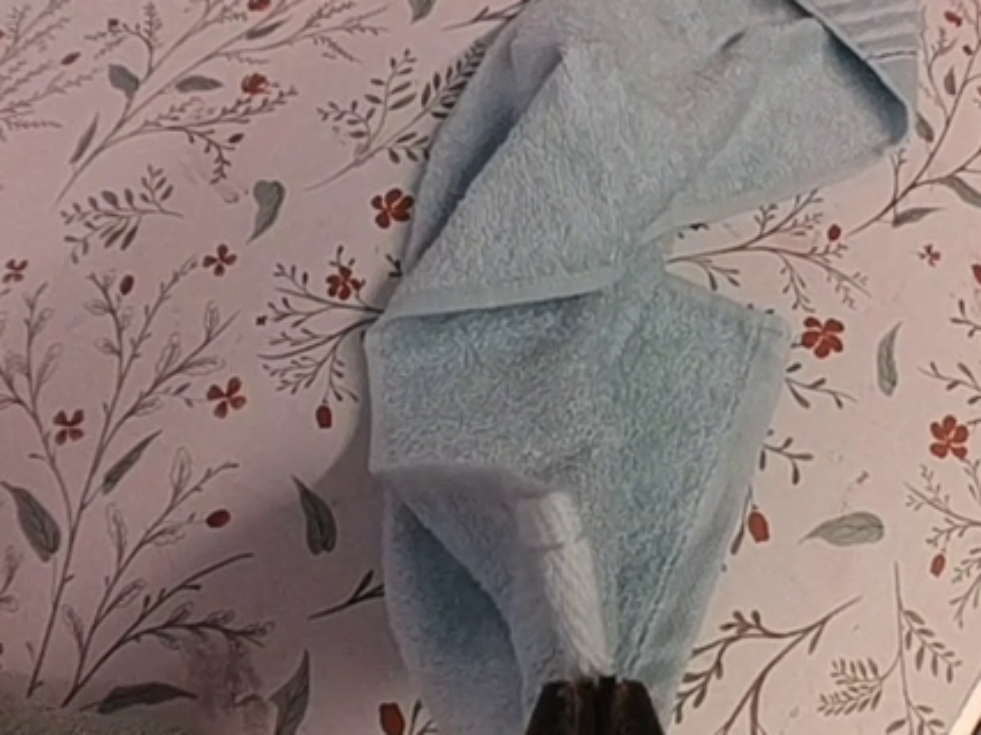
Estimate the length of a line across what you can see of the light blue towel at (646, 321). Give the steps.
Physical size ≈ 14.2 cm
Endpoints: (414, 225), (780, 377)
Apparent size = √((780 − 414)² + (377 − 225)²) = 396 px
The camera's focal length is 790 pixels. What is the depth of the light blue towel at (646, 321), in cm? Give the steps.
Distance from the camera = focal length × physical size ÷ apparent size = 790 × 14.2 ÷ 396 = 28.3 cm
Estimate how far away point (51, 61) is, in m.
0.30
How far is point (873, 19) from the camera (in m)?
0.36
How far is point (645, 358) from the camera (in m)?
0.27
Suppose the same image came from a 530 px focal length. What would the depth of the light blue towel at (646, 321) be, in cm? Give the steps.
Distance from the camera = focal length × physical size ÷ apparent size = 530 × 14.2 ÷ 396 = 19.0 cm
